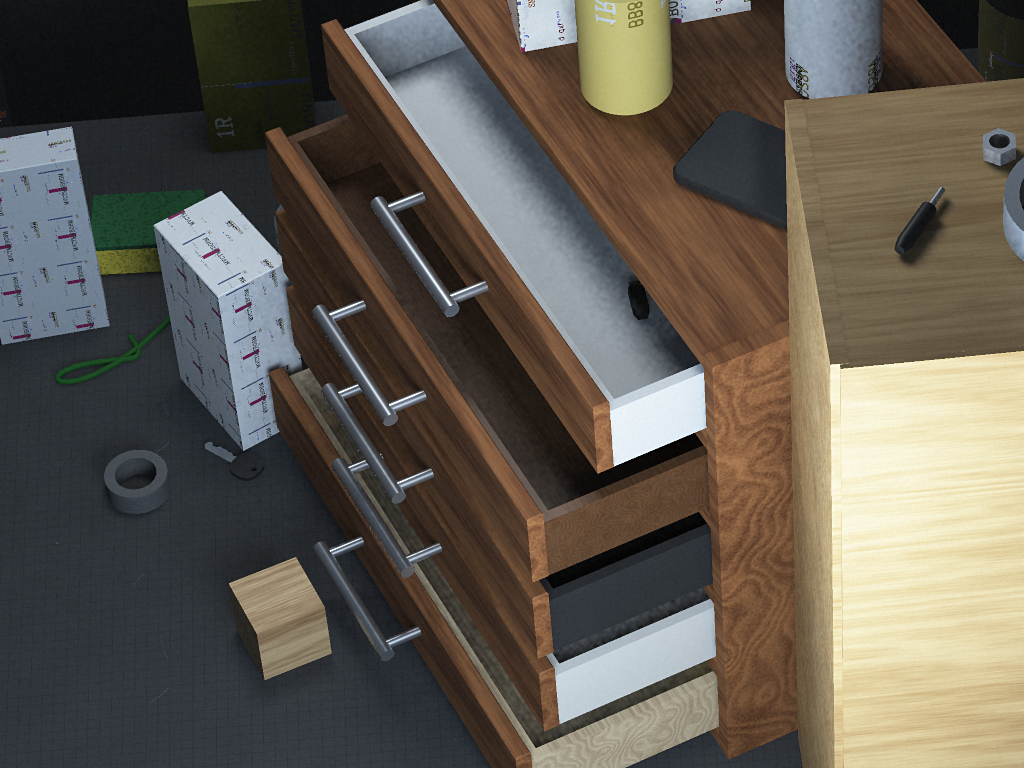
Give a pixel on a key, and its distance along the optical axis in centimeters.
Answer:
[239,462], 323.1 centimeters

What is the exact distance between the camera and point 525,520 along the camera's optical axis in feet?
9.054

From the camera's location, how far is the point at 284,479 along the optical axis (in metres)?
3.221

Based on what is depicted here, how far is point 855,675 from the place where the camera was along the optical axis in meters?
2.617

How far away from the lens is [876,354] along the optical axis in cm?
241.5

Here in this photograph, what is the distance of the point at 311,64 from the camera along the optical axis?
12.465ft

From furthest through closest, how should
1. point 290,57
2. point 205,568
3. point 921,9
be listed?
1. point 290,57
2. point 205,568
3. point 921,9

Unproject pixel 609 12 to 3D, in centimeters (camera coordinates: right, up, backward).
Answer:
(6.5, 24.6, -279.5)

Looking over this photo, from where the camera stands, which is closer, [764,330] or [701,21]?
[764,330]

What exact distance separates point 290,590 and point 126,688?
14.2 centimetres

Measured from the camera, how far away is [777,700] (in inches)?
117.79

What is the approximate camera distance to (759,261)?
277.0 cm

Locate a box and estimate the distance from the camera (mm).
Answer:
(227,314), 3134 mm

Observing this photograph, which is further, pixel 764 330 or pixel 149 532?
pixel 149 532

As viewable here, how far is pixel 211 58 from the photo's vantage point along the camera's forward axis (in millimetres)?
3389

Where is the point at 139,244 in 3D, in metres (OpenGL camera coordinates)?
(-0.296, 0.111, -3.354)

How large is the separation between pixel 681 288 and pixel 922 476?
0.326 m

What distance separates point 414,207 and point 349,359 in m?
0.118

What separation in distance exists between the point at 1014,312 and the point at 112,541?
3.201ft
